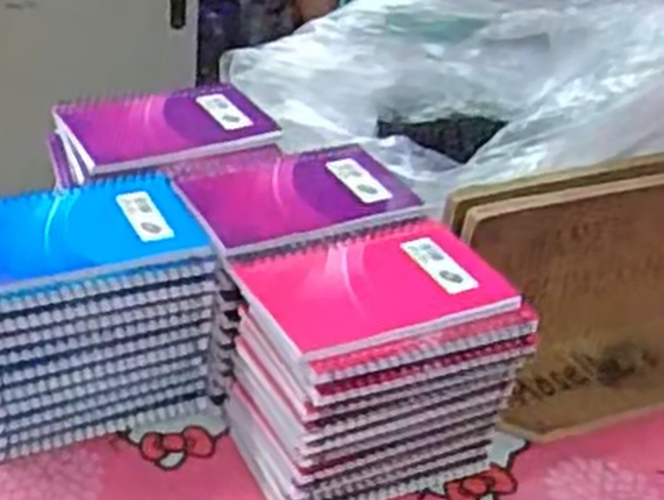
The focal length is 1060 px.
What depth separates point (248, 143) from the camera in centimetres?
68.4

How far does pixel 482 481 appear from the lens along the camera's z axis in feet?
2.00

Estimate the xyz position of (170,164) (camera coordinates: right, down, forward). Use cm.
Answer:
(-9.9, -5.3, 65.1)

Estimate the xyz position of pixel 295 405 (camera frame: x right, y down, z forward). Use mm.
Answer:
(-18, 77, 523)

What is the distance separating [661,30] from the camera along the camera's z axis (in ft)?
2.19

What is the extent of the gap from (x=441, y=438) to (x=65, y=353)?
21.1 cm

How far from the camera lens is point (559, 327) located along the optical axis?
2.278 feet

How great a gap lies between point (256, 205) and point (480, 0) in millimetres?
195

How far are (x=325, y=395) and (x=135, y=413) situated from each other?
0.489ft

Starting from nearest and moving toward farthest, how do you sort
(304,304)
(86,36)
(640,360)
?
(304,304) → (640,360) → (86,36)

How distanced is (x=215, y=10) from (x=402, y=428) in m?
1.59

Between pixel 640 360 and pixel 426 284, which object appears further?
pixel 640 360

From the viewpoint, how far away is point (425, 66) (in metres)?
0.72

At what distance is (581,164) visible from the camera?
664mm

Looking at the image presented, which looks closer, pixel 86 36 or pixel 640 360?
pixel 640 360

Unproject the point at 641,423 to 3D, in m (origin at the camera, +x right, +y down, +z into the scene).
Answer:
(0.189, 0.106, 0.658)

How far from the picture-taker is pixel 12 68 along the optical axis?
195.5 centimetres

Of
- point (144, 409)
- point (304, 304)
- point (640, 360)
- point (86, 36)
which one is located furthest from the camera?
point (86, 36)

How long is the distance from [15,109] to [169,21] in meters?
0.34

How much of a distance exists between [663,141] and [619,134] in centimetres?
3.1

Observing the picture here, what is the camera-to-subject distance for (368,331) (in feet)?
1.76

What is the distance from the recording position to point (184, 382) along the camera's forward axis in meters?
0.62
